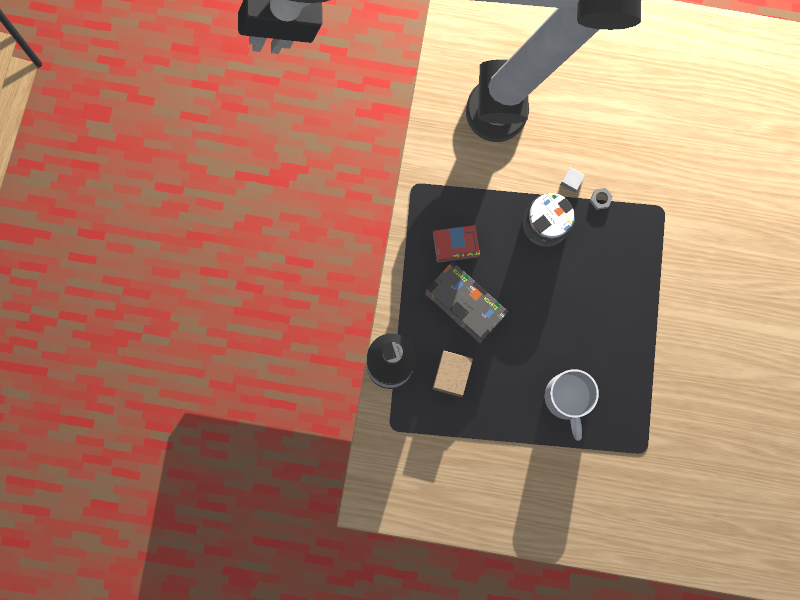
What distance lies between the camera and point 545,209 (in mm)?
2680

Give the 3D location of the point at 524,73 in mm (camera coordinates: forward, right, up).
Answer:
(2429, 183, 332)

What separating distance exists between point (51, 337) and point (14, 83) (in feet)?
1.78

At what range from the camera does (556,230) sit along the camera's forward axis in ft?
8.78

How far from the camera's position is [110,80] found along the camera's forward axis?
348.6cm

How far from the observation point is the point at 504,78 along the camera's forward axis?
2.52 meters

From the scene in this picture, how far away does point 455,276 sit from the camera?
268.6 centimetres

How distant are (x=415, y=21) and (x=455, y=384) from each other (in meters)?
1.10

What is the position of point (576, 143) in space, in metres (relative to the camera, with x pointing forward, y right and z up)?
(2.791, 0.298, 0.264)

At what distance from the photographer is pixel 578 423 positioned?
2.66 meters

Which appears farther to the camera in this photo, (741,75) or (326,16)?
(326,16)

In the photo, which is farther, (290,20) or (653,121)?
(653,121)

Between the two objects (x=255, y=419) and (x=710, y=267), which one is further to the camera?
(x=255, y=419)

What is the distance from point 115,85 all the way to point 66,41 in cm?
14.1

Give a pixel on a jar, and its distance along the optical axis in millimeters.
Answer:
(548,220), 2678 millimeters

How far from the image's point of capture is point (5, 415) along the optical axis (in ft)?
11.17

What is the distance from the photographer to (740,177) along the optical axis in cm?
279.1

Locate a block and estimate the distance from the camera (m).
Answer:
(572,180), 2.755 m

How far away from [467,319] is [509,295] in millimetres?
115
